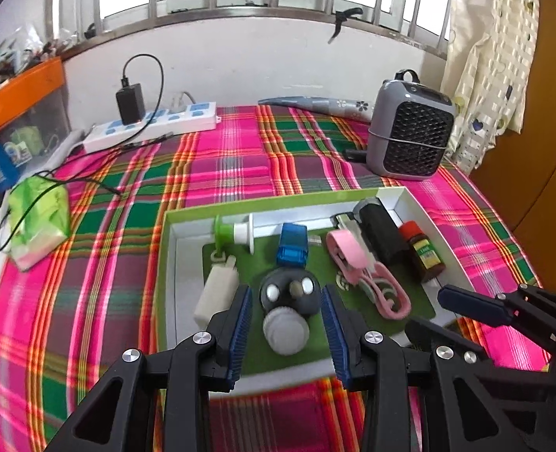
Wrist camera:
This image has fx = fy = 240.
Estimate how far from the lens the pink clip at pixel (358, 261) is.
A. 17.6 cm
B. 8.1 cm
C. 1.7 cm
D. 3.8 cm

A

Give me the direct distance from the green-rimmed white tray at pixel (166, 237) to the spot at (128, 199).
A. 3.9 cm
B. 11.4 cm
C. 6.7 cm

B

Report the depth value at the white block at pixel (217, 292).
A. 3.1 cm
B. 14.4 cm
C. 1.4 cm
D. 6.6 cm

B

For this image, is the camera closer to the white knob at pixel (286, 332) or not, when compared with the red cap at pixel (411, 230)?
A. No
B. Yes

B

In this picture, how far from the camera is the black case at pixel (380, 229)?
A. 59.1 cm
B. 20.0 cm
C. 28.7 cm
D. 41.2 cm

B

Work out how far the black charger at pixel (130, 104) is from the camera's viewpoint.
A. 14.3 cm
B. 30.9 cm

B

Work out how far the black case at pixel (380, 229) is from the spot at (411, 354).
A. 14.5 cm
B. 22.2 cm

A

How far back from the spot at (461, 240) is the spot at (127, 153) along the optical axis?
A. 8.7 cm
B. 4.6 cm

A

